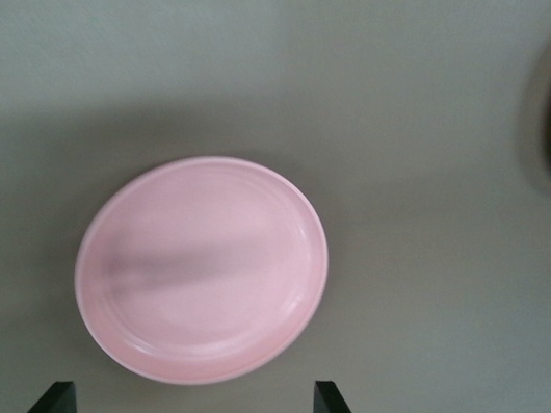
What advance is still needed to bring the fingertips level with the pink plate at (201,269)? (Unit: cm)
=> Approximately 17.0 centimeters.
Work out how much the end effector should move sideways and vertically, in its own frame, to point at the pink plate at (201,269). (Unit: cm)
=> 0.7 centimeters to the left; 2.1 centimeters up.
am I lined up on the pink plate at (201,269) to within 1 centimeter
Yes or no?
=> No
